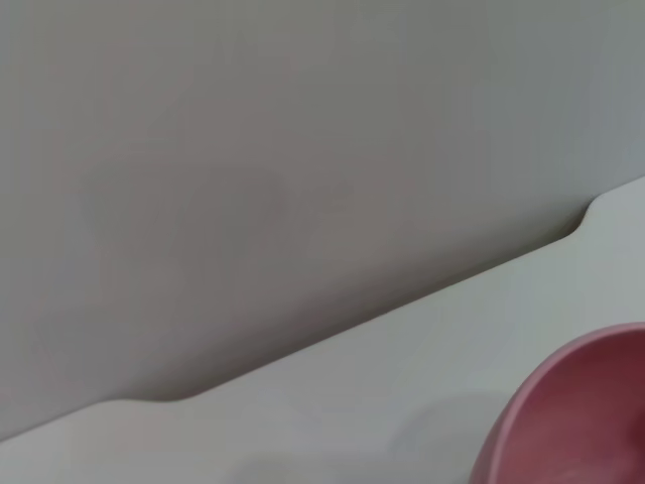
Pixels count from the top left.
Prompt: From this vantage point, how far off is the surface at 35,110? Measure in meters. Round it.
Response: 0.25 m.

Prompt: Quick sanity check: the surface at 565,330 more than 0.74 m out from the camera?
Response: Nope.

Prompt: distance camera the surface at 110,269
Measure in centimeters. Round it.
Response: 32 cm.

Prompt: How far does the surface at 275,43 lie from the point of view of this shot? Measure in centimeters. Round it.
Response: 27 cm.

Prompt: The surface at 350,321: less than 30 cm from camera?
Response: Nope.

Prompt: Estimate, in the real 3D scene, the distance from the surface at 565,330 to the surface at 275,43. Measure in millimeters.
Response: 271 mm.

